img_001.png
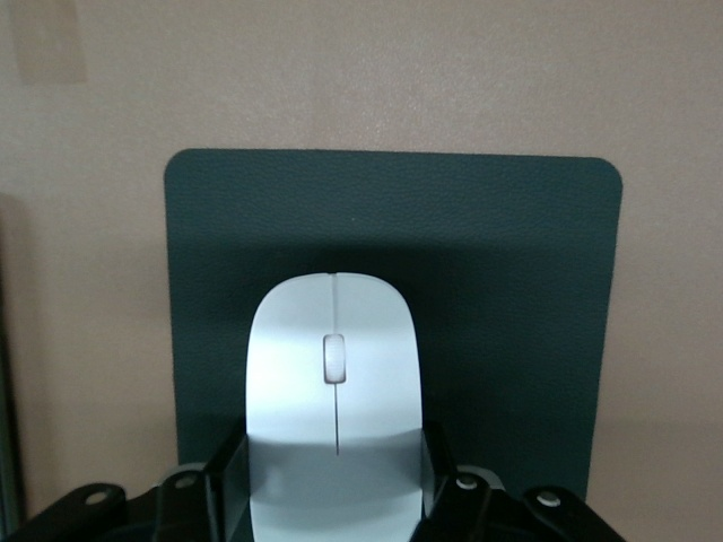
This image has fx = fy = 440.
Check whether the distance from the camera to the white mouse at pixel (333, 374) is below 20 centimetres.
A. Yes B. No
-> A. Yes
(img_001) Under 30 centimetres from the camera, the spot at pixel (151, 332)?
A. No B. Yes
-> B. Yes
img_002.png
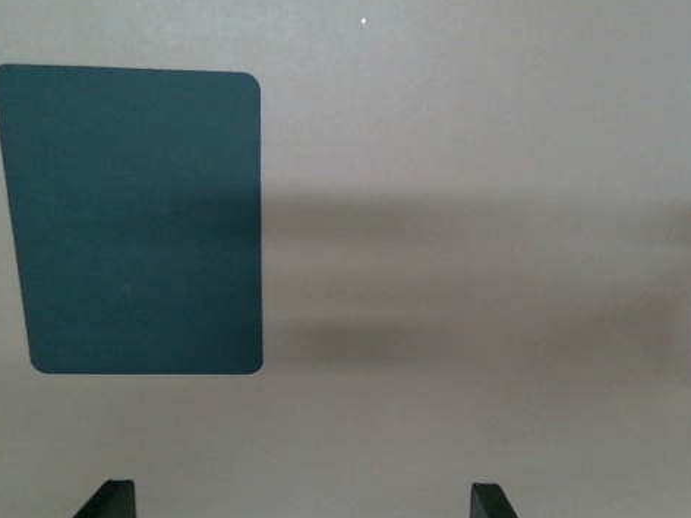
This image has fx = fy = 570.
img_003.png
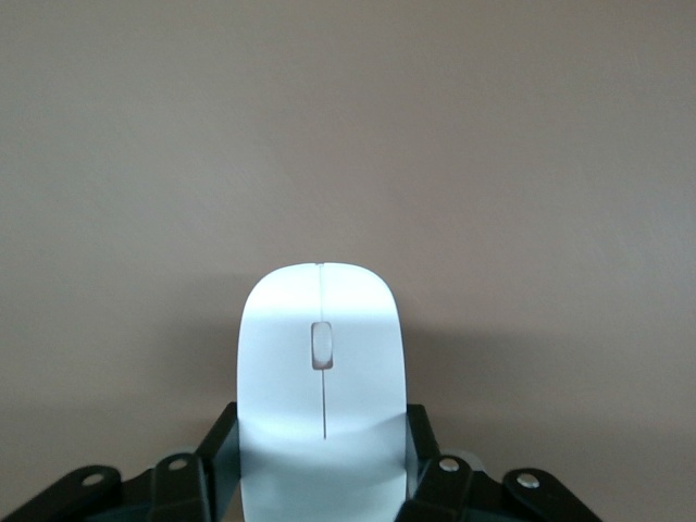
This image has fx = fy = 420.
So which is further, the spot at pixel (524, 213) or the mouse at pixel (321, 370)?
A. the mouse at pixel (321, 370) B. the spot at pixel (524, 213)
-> B. the spot at pixel (524, 213)
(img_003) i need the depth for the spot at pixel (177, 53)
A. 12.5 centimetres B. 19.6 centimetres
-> B. 19.6 centimetres
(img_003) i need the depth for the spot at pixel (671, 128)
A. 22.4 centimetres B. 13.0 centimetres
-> A. 22.4 centimetres
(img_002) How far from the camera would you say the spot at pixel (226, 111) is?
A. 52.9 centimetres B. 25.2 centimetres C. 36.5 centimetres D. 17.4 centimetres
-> C. 36.5 centimetres
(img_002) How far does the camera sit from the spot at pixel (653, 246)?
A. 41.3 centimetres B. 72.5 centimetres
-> A. 41.3 centimetres
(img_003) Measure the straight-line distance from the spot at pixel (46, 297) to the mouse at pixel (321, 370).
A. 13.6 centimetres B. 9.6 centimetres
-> A. 13.6 centimetres
